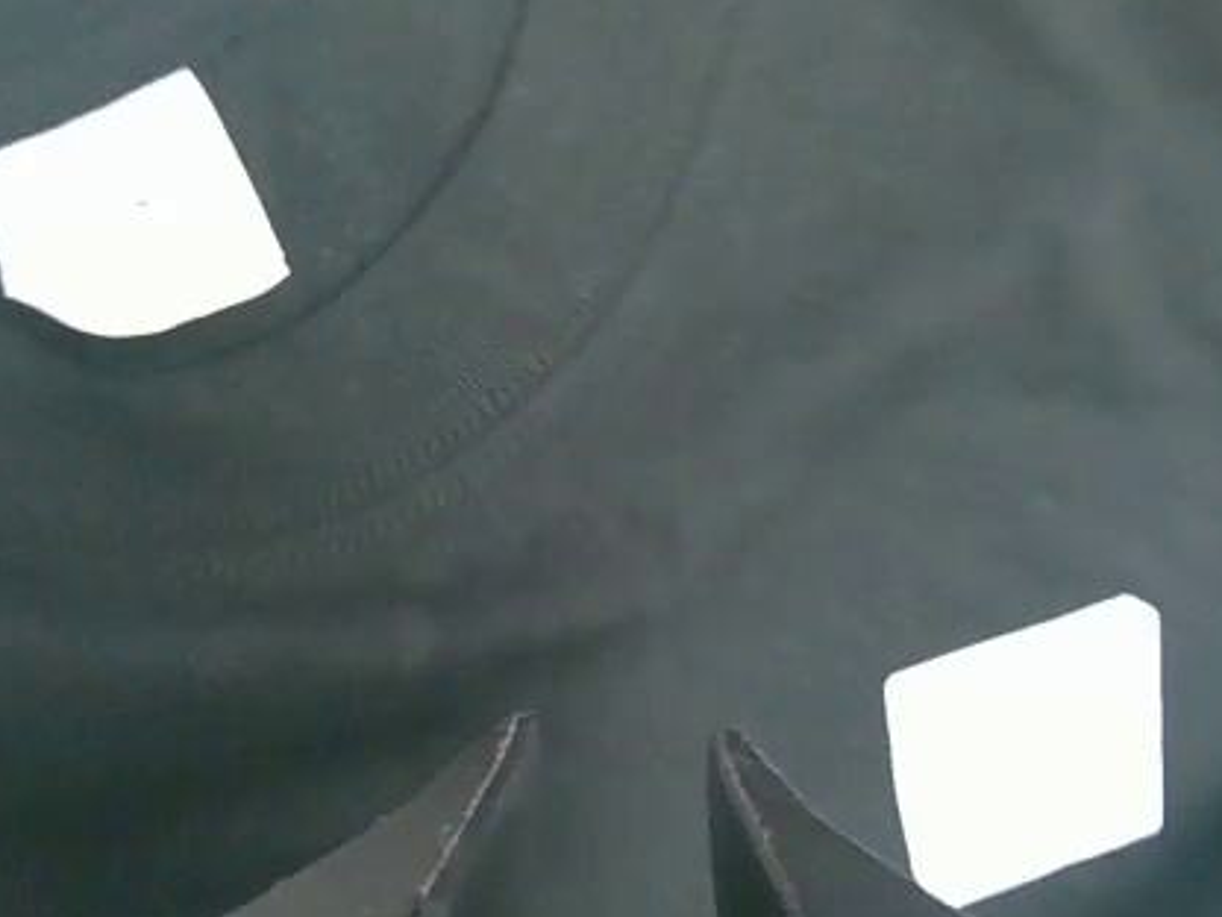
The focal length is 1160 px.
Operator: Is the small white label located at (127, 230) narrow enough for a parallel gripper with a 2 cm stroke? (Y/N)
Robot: N
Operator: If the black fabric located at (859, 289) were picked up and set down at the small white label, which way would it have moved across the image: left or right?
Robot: left
